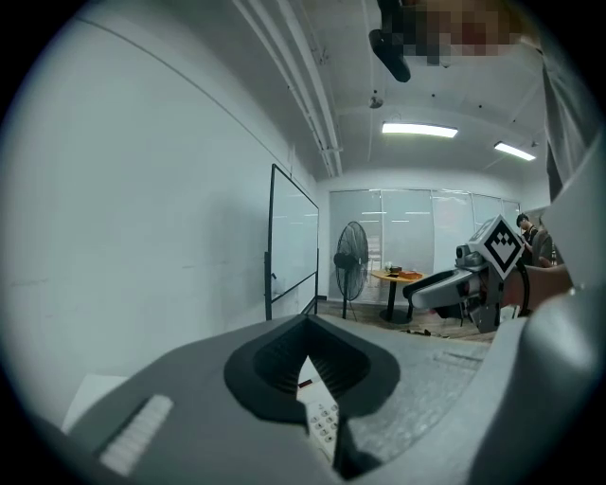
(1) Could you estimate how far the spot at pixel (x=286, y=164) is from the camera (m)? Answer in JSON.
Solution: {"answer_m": 1.67}
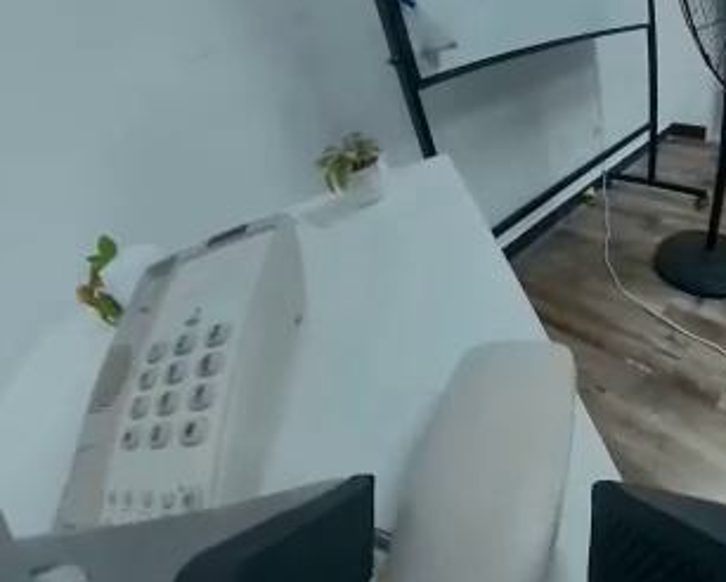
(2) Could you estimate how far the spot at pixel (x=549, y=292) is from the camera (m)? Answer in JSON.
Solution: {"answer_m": 1.17}
